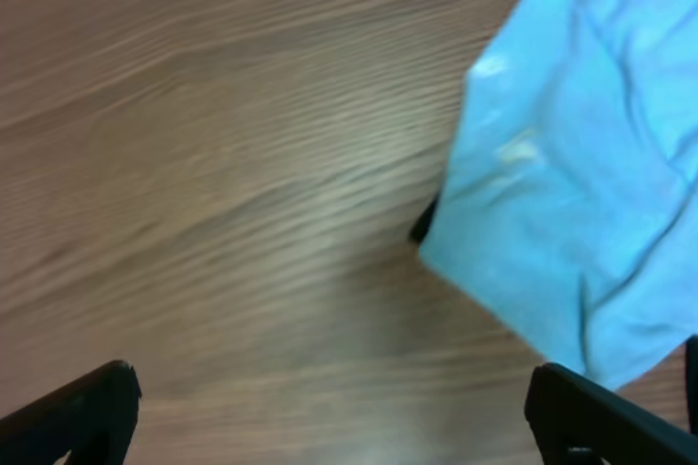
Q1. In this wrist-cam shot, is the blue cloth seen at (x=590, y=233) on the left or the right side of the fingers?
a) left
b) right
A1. b) right

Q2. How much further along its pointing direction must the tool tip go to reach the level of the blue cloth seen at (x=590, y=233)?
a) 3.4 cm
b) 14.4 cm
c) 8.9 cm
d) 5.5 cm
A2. b) 14.4 cm

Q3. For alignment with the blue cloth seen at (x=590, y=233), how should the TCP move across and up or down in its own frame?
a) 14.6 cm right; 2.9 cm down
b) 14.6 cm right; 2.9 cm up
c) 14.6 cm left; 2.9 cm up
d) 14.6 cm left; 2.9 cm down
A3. a) 14.6 cm right; 2.9 cm down

